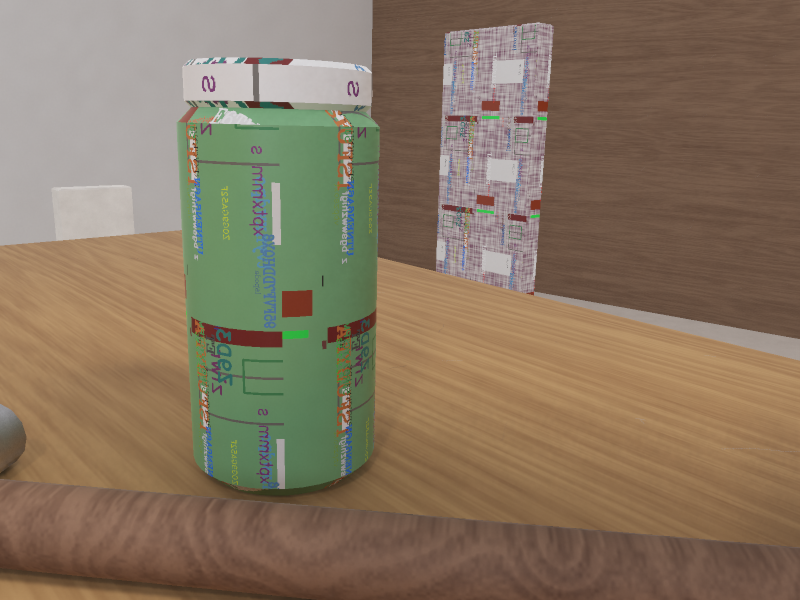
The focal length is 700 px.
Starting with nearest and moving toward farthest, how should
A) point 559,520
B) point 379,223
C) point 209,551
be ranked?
1. point 209,551
2. point 559,520
3. point 379,223

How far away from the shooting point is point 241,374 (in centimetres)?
23.8

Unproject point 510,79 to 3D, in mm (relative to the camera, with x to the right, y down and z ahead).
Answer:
(262, -523, 1665)

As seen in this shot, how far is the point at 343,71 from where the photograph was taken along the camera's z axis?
22.5cm

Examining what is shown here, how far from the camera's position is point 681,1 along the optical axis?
274.9 centimetres

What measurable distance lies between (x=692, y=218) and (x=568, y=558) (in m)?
2.95

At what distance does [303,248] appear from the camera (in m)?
0.23

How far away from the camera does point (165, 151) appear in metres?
2.82

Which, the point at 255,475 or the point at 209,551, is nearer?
the point at 209,551

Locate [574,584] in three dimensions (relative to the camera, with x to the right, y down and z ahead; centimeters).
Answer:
(4.5, 7.3, 18.0)

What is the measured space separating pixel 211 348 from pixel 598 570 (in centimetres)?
14.1

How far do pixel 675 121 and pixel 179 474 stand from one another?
2949mm

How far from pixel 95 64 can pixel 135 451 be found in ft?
8.60

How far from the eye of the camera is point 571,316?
1.652ft

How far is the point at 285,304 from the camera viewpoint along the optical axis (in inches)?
9.09

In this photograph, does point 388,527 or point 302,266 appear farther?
point 302,266

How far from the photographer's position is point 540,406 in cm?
34.1
